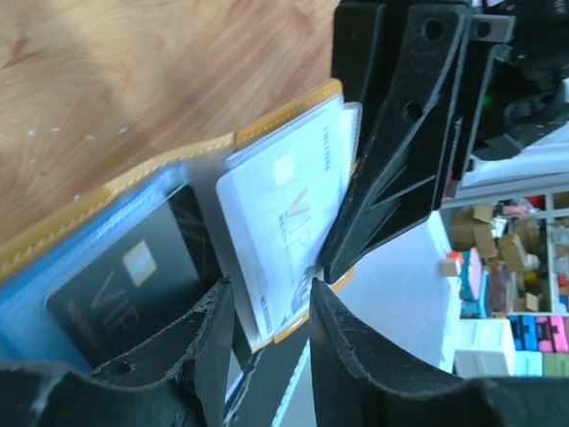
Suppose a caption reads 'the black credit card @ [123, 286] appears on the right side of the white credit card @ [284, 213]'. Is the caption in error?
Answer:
yes
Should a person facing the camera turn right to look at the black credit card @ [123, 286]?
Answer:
yes
